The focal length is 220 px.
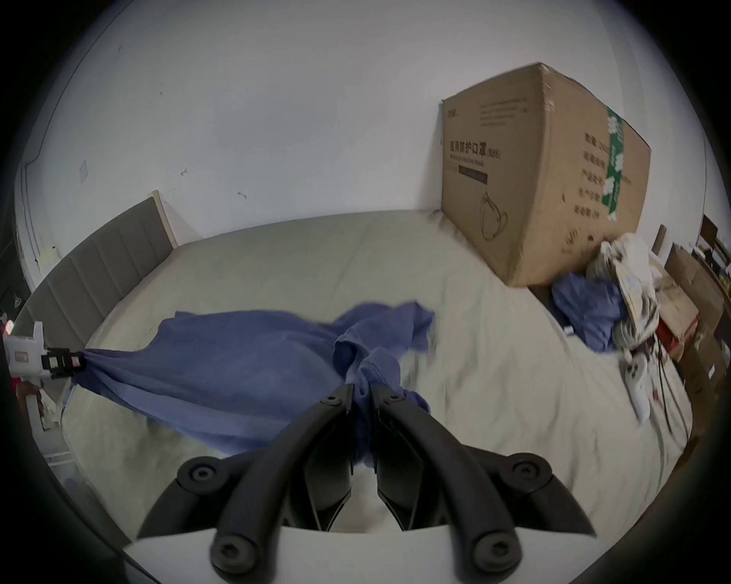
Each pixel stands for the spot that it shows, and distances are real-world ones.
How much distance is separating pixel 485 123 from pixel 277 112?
79.3cm

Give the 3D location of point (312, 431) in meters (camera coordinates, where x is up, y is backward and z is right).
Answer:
(-0.048, -0.063, -0.018)

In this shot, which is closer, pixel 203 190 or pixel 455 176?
pixel 455 176

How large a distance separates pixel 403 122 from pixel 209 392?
1032 millimetres

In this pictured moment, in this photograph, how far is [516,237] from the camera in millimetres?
387

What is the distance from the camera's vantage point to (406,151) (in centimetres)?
77.3

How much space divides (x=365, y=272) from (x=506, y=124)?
0.492 meters

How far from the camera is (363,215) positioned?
86.7 cm

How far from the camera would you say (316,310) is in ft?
1.372

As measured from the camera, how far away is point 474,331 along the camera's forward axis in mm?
341

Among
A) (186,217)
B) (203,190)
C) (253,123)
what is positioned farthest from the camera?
(186,217)

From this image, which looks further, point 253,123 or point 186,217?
point 186,217

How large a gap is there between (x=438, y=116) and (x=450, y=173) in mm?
270

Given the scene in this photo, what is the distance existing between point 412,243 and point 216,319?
552mm

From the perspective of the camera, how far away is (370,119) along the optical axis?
68.9 cm

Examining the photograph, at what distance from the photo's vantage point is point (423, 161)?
79.8cm

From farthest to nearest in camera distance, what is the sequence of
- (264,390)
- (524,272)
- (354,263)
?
1. (354,263)
2. (524,272)
3. (264,390)

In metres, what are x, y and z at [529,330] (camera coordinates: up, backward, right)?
(-0.070, -0.325, 0.304)

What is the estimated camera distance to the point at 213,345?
33.6 centimetres

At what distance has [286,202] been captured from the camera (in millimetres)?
903

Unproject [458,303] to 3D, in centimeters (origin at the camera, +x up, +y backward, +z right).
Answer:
(-2.1, -40.1, 18.4)

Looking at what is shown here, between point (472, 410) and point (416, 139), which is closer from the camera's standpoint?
point (472, 410)

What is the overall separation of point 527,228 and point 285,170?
0.920 meters
